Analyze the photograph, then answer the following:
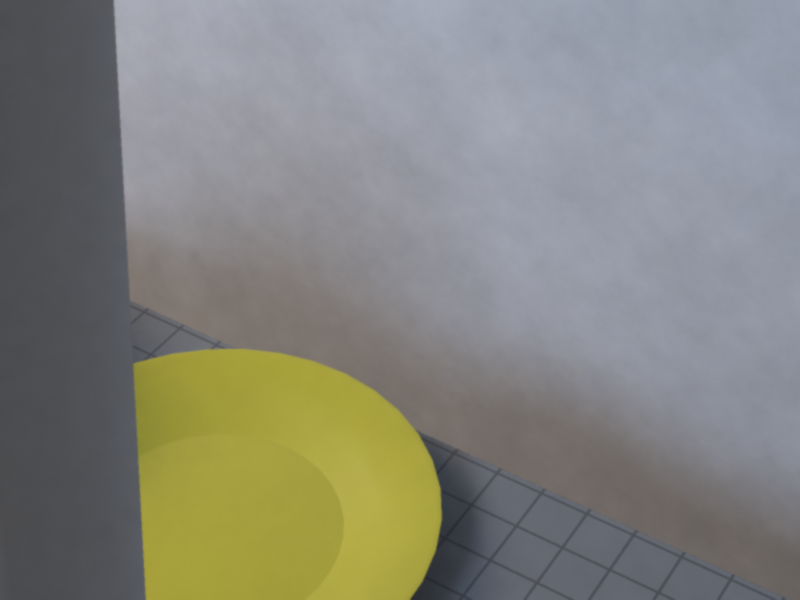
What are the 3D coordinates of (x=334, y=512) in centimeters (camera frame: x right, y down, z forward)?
(-3.5, 11.2, 84.7)

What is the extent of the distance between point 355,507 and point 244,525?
59 millimetres

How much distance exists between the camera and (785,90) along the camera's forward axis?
2.947ft

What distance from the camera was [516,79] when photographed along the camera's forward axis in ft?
3.29

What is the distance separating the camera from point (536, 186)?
1044mm

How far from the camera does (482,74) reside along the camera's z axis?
101.5 centimetres

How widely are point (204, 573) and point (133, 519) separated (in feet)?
1.75

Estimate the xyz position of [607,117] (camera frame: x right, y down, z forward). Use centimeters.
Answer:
(12.7, -11.1, 97.9)

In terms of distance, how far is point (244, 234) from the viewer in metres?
1.24

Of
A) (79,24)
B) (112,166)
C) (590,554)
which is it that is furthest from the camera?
(590,554)

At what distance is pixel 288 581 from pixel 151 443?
0.410 feet

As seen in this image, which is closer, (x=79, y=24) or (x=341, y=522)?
(x=79, y=24)

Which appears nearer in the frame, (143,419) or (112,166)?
(112,166)

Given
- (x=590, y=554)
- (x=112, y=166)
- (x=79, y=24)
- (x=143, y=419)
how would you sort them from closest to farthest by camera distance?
(x=79, y=24) < (x=112, y=166) < (x=590, y=554) < (x=143, y=419)

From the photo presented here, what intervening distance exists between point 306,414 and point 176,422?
7.3cm

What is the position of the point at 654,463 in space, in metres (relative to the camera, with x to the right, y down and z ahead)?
(0.180, 0.115, 1.132)

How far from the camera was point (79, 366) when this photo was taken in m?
0.26

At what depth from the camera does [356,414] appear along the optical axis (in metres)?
0.88

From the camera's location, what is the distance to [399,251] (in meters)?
1.15

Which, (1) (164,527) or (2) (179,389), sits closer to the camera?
(1) (164,527)

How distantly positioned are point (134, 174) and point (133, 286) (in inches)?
5.01

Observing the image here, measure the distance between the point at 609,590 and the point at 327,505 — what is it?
0.506 feet

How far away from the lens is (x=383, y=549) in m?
0.82
